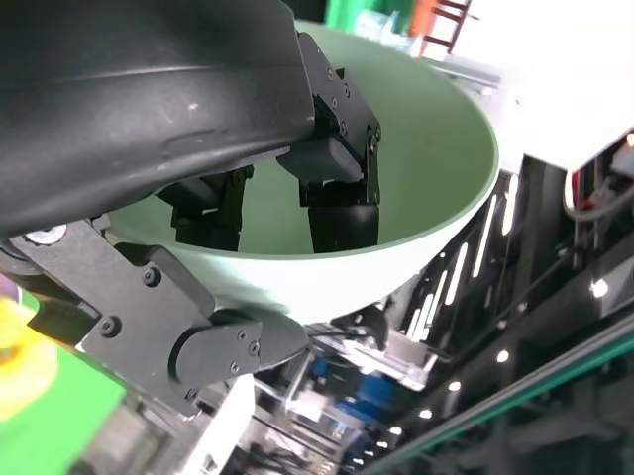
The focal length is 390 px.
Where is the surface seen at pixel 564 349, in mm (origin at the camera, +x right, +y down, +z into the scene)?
(2545, 1179, 4050)

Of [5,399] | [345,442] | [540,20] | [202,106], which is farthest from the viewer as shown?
[345,442]

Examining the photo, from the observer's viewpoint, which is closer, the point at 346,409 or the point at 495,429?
the point at 495,429

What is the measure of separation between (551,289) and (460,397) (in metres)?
2.154

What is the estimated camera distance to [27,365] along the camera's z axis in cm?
32.8

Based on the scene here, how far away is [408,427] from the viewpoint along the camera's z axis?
6.476m

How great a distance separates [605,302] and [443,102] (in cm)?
441.7

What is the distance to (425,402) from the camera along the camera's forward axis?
6.565 metres

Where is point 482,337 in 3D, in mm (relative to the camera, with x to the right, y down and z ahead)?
(2378, 1487, 5753)

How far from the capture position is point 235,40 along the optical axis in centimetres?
6.8

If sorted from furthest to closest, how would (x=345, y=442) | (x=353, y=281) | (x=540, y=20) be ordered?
(x=345, y=442), (x=540, y=20), (x=353, y=281)

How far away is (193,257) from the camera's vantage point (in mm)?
99

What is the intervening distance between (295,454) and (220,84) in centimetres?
620.2

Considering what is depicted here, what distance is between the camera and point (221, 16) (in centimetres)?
6.6

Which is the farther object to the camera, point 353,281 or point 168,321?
point 353,281

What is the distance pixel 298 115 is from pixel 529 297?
18.449 feet

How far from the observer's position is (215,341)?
0.088 meters

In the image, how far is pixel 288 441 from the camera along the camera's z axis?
5.446m

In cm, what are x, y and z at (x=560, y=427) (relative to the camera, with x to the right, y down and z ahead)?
(235.7, 189.0, 380.7)

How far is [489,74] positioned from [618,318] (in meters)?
3.391

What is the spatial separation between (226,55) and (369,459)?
7507 millimetres

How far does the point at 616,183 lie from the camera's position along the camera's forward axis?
4.270 meters

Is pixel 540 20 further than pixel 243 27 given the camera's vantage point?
Yes
